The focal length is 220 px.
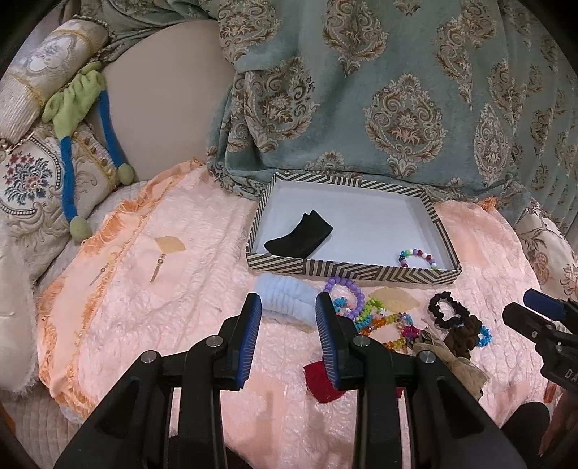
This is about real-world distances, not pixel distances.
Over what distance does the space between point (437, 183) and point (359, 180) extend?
0.221 m

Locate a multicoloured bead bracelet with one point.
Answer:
(418, 254)

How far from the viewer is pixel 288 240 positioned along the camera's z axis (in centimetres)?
32.4

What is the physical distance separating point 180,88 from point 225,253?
501mm

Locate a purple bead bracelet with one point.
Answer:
[343,289]

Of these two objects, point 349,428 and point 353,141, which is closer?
point 349,428

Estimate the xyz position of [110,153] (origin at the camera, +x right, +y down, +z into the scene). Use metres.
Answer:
(-0.606, -0.300, 0.522)

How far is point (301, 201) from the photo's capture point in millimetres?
430

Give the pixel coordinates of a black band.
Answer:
[299,235]

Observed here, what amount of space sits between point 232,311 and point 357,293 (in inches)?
6.42

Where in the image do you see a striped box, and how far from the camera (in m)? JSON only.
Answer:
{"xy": [354, 271], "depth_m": 0.286}

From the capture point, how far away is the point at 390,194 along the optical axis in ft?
1.434

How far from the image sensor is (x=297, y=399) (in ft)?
0.603

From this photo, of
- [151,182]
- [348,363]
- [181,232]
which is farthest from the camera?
[151,182]

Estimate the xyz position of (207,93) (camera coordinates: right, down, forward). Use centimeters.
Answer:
(-21.4, -38.9, 45.8)

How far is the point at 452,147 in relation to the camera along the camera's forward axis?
398mm

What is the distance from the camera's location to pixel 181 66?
406mm

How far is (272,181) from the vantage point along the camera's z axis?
1.420 ft

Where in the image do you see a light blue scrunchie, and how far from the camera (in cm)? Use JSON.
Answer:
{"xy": [285, 297], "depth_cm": 24.0}

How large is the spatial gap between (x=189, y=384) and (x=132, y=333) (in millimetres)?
249

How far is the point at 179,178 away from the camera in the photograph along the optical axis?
0.495 meters

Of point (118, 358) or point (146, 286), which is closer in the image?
point (118, 358)
